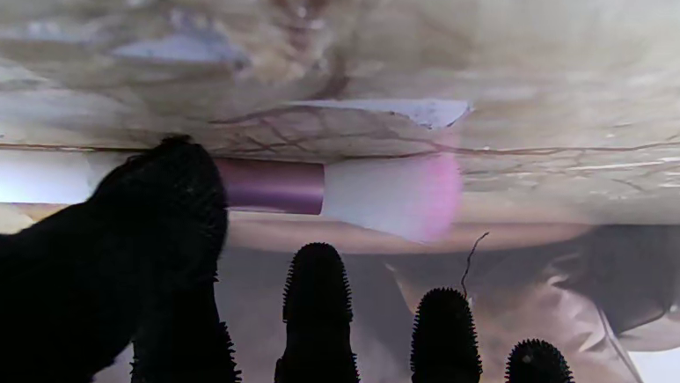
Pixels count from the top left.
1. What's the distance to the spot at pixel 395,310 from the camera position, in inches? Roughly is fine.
~19 in
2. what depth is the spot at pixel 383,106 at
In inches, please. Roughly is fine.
~3 in
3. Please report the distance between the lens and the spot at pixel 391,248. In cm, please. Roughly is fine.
~49 cm
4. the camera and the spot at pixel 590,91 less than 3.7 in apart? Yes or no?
yes
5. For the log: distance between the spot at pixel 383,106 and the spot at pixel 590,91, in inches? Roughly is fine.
~1 in
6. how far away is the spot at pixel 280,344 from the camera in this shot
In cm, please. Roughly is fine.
~47 cm
